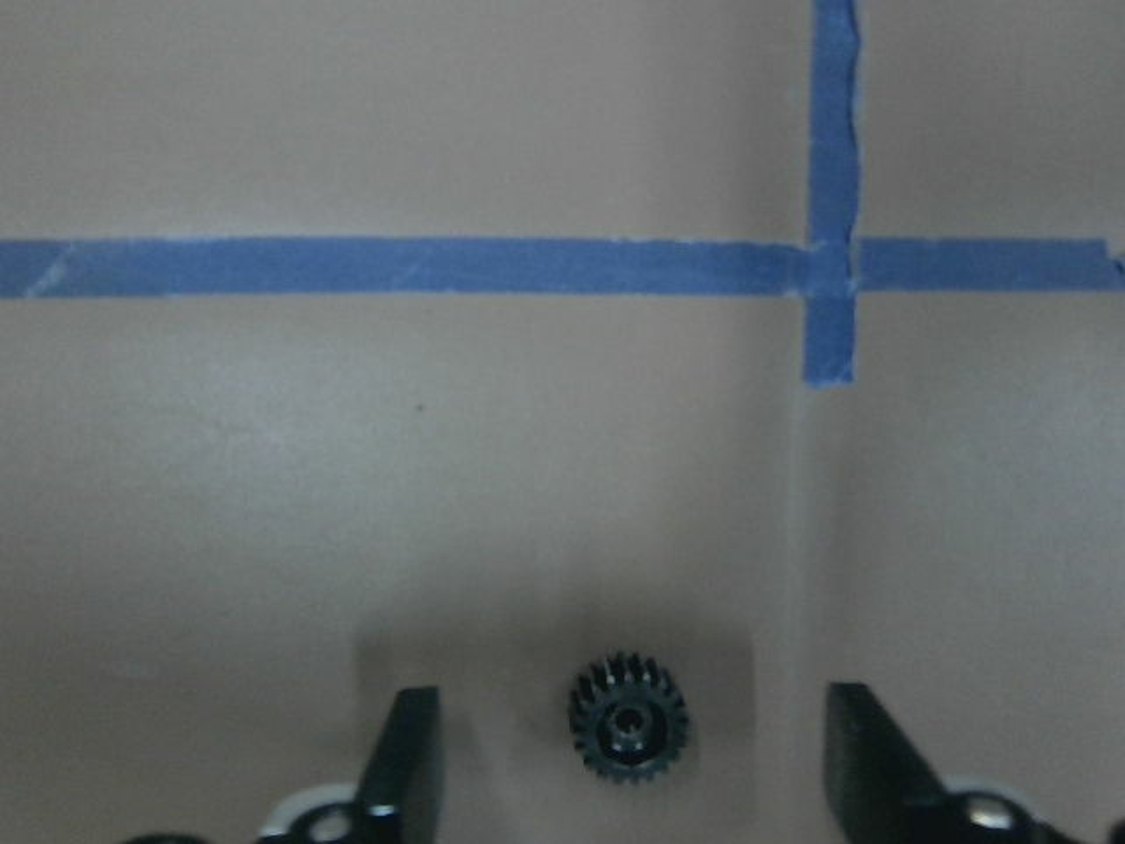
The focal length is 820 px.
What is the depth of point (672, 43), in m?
0.146
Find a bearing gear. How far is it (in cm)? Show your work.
Location: (626, 704)
Endpoints: (629, 654), (629, 781)
Size in the image = 781 - 654 = 127 px
Physical size ≈ 2.4 cm
Distance from the camera = focal length · physical size / size in the image = 820 · 2.4 / 127 = 15.5 cm
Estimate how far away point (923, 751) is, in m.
0.165
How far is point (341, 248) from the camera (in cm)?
14.6
